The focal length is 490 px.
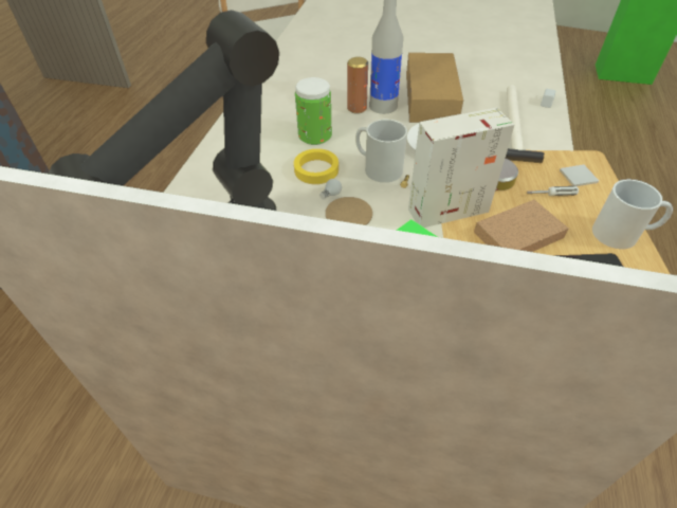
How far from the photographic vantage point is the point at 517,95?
133.9cm

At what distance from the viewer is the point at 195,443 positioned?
103.2 cm

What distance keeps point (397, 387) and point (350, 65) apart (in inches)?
33.21

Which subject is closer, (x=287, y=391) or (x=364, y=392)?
(x=364, y=392)

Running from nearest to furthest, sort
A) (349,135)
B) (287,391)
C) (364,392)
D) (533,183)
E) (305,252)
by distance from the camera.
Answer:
1. (305,252)
2. (364,392)
3. (287,391)
4. (533,183)
5. (349,135)

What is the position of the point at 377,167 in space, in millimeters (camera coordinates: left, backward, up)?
(-85, -1067, 189)

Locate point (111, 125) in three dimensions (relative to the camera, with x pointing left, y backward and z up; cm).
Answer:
(122.2, -261.5, 69.2)

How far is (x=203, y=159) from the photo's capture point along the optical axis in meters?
1.157

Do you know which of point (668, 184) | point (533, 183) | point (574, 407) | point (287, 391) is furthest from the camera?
point (668, 184)

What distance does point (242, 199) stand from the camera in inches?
35.32

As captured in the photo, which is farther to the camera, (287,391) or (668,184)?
(668,184)

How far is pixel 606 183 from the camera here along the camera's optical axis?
3.548 ft

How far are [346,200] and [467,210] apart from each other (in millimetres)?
253

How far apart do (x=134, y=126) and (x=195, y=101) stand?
98 mm

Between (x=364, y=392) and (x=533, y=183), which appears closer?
(x=364, y=392)

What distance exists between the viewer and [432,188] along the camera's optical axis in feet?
3.009

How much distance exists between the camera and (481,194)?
0.972 metres

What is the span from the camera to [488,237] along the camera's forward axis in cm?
94.3

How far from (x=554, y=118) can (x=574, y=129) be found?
1480mm

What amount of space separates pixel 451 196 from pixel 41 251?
2.268 feet

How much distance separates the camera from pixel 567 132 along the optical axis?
1.216 metres

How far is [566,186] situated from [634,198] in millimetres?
134

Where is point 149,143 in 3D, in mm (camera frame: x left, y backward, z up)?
(288, -740, 169)
